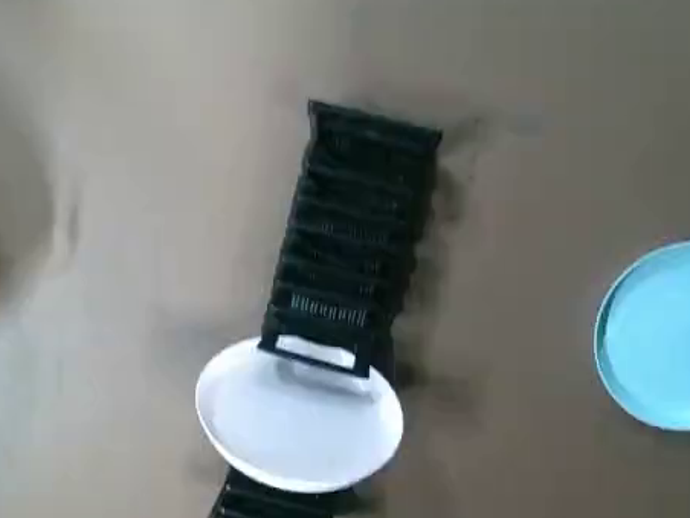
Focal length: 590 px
To fit around the white plate at pixel (299, 428), the fingers should spread 17.8 cm.
The distance from the camera to the white plate at pixel (299, 428) is 53.0 cm.
